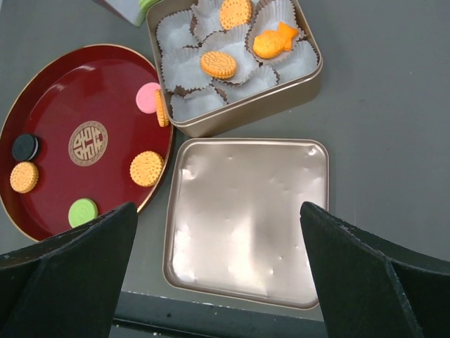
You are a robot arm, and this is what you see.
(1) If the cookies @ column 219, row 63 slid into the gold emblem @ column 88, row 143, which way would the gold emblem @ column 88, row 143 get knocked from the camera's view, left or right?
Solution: left
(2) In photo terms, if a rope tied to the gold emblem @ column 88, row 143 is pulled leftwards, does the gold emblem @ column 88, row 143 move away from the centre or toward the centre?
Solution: away from the centre
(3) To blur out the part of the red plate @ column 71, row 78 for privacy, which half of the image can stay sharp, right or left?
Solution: right
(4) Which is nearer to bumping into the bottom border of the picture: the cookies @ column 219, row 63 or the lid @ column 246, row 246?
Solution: the lid
